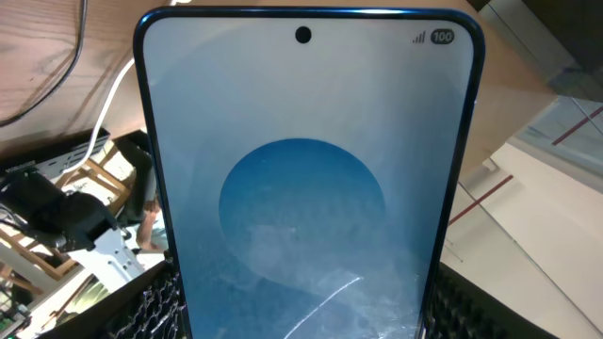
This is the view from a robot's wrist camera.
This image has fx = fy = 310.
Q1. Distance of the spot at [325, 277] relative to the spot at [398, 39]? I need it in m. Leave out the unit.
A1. 0.065

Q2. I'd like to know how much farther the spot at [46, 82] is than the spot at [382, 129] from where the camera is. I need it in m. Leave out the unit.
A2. 0.336

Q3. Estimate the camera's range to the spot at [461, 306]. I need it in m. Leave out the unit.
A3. 0.071

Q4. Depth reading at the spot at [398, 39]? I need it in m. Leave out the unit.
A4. 0.064

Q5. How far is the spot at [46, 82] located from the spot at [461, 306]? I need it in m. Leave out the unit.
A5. 0.531

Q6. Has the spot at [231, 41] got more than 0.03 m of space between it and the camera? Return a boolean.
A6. true

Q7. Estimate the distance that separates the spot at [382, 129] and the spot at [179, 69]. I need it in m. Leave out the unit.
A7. 0.048

